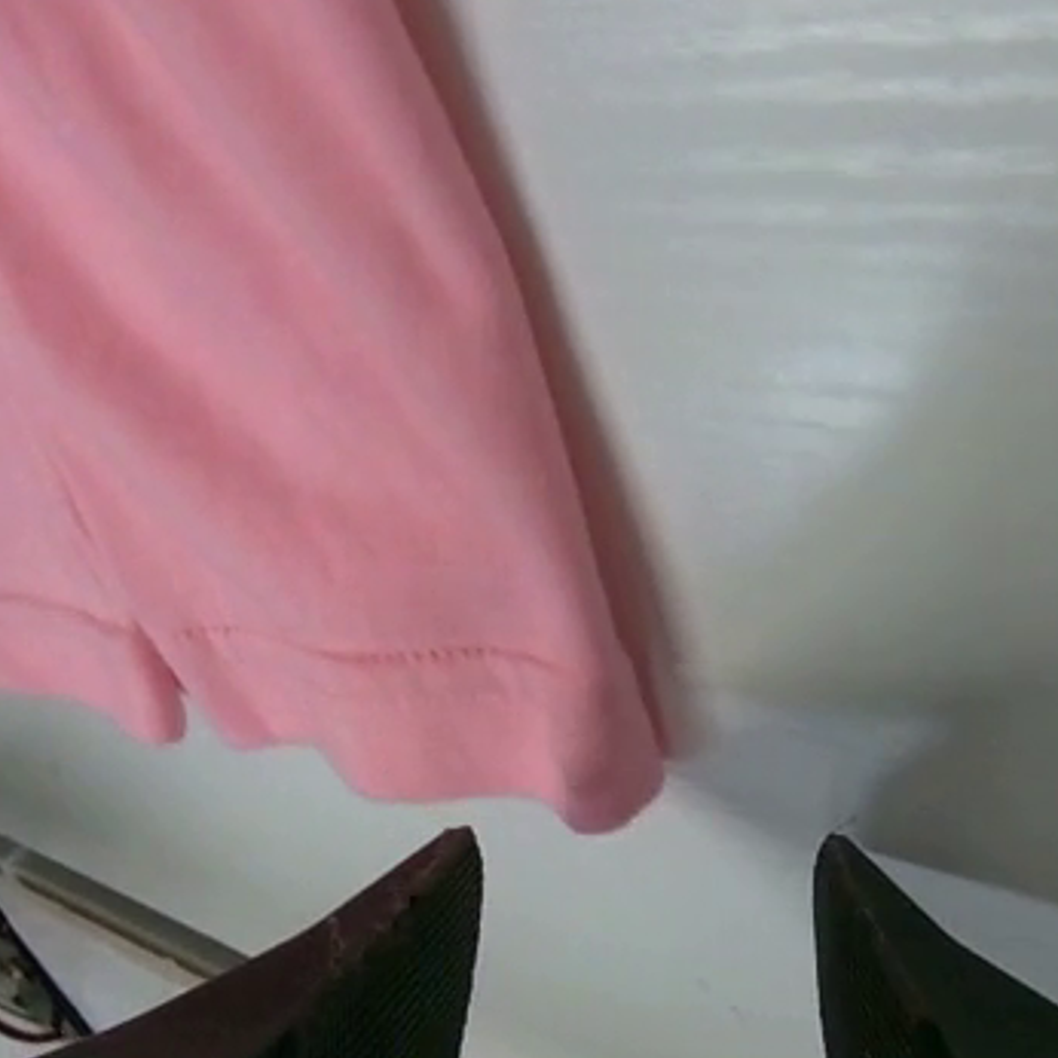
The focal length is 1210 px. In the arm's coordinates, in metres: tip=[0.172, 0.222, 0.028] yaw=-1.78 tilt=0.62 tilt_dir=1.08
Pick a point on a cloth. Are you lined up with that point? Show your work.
Cloth: pixel (108, 285)
Where the gripper would land if lowered vertically: (727, 770)
Offset right in the picture ≈ -0.104 m
Offset up in the picture ≈ 0.045 m
Picture right, in the arm's axes = (cos(yaw), sin(yaw)) = (cos(-1.78), sin(-1.78)) = (-0.208, -0.978)
Picture up, in the arm's axes = (-sin(yaw), cos(yaw)) = (0.978, -0.208)
Move = offset right * picture right + offset up * picture up = -0.104 * (-0.208, -0.978) + 0.045 * (0.978, -0.208) = (0.066, 0.092) m
New position = tip + move = (0.172, 0.222) + (0.066, 0.092) = (0.238, 0.314) m
Distance to move = sqrt(0.066^2 + 0.092^2) = 0.113 m
Lined up (within 0.02 m)? 0.113 >= 0.02, so no
